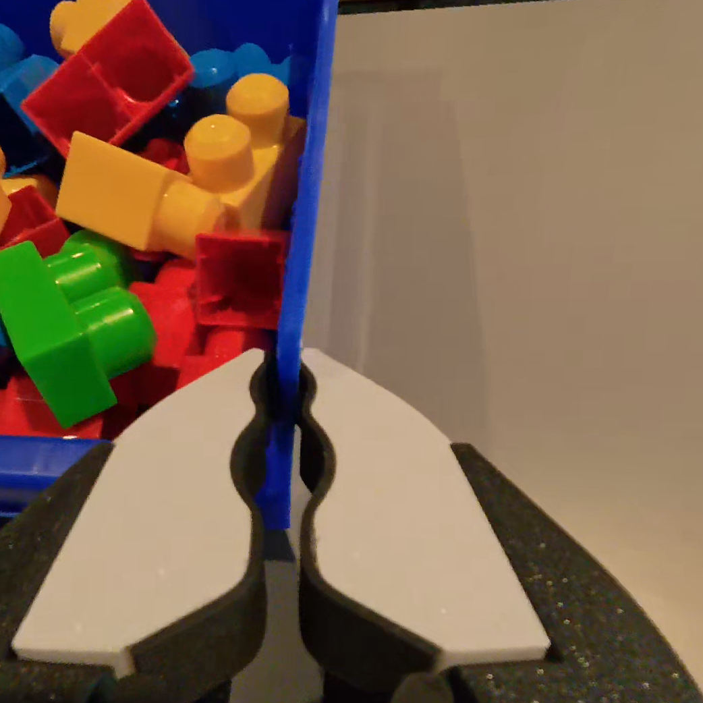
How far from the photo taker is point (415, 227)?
10.79 inches

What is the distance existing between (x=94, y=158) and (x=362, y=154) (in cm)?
15.4

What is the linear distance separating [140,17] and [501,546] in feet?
0.768

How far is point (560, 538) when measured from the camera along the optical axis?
0.082 m

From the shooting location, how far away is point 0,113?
0.227 m

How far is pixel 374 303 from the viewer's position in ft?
0.804

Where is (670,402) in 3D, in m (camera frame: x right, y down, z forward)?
(0.116, 0.021, 0.216)

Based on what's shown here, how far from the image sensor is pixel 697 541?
0.605 ft

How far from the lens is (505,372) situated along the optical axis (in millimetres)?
224

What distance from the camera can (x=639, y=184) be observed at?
290 mm

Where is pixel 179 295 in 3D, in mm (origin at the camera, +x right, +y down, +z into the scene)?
(-66, -20, 203)

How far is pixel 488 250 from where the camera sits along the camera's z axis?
0.867 feet

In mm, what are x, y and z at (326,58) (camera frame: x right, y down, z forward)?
(-9, -85, 170)

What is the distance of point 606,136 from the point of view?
313 millimetres
